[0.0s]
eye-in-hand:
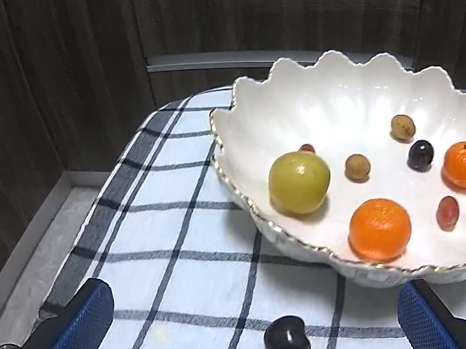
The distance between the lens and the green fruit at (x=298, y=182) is 24.5 centimetres.
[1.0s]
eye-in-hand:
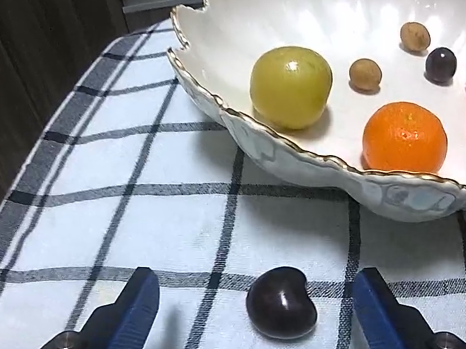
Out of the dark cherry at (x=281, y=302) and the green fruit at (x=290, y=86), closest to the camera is the dark cherry.
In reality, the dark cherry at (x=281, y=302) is 2.4 centimetres wide.
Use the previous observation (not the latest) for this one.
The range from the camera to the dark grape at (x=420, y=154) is 29.4 centimetres.
